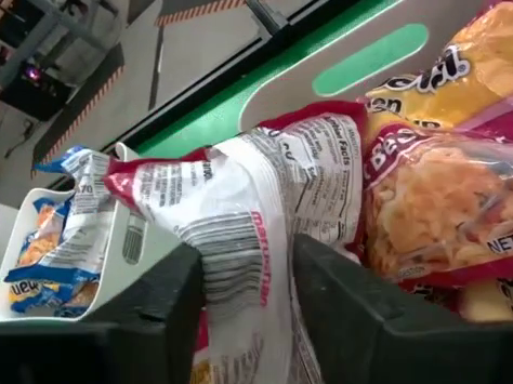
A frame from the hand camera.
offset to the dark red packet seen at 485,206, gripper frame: 6 centimeters right, 2 centimeters up and 1 centimeter back
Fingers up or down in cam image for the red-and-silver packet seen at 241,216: Up
